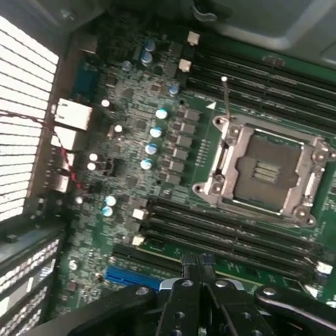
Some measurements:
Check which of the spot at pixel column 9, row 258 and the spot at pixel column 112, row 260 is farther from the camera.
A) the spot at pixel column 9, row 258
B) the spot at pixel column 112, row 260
B)

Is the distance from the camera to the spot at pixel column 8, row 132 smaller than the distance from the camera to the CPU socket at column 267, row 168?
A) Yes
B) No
A)

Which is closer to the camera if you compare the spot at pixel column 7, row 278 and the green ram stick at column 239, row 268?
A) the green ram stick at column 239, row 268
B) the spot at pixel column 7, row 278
B)

